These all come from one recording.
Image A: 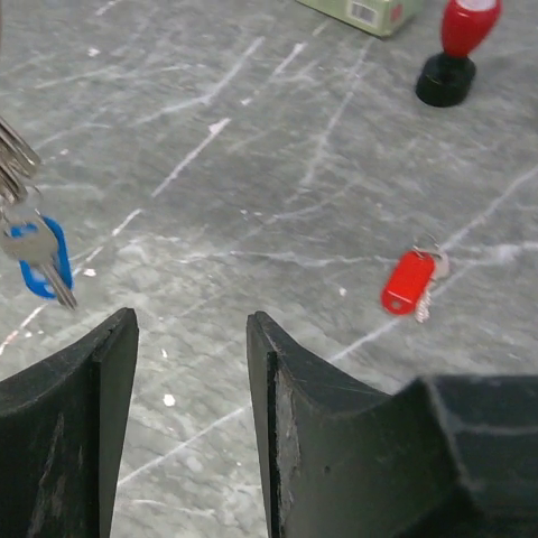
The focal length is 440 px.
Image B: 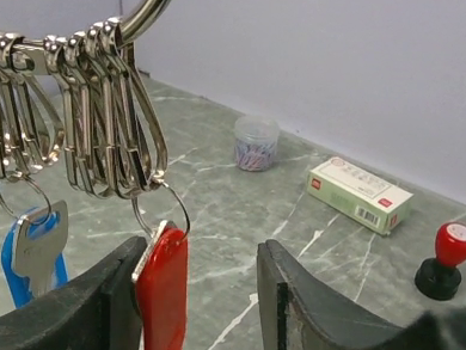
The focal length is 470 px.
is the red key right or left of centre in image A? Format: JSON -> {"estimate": "right"}
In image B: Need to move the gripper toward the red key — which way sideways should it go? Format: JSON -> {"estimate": "left"}
